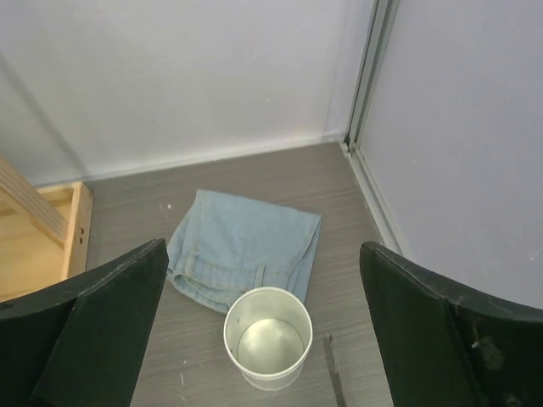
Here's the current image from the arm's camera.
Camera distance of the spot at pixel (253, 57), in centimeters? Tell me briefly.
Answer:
Measured from the camera, the spot at pixel (253, 57) is 60.5 centimeters away.
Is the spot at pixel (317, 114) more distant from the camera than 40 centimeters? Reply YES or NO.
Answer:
YES.
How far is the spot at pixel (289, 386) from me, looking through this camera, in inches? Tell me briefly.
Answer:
Measured from the camera, the spot at pixel (289, 386) is 19.6 inches away.
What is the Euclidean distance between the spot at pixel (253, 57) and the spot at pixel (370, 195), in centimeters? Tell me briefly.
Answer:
From the spot at pixel (253, 57) to the spot at pixel (370, 195) it is 35.7 centimeters.
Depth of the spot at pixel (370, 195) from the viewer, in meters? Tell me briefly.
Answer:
Measured from the camera, the spot at pixel (370, 195) is 0.694 meters away.
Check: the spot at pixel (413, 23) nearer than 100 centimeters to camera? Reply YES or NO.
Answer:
YES.
